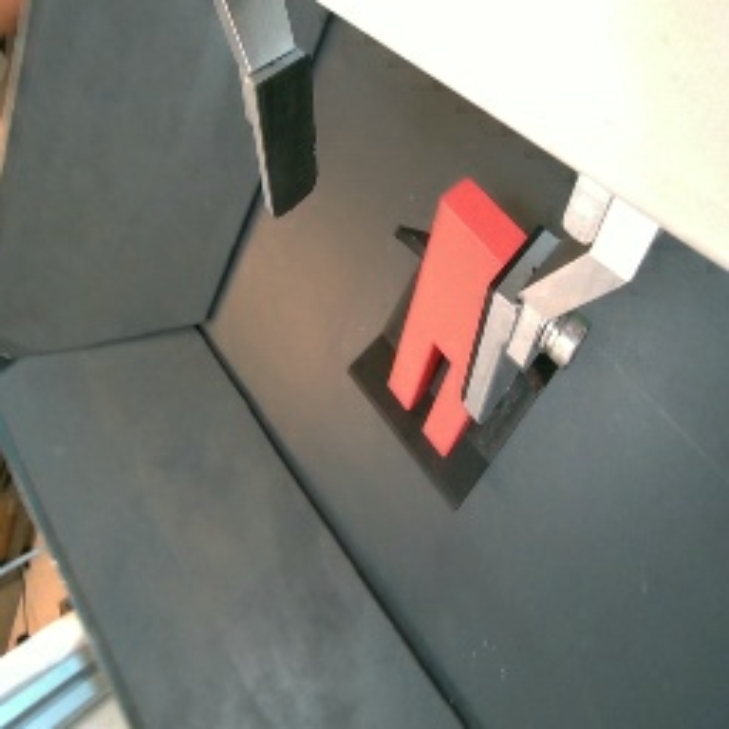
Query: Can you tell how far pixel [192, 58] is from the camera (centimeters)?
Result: 38.3
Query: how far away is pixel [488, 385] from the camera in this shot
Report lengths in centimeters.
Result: 12.1
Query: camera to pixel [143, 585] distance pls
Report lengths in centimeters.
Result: 40.9
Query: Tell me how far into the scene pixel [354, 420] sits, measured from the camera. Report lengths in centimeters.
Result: 41.3
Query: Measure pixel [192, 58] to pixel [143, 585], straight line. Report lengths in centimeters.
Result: 35.9
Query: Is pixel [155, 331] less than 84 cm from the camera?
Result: yes
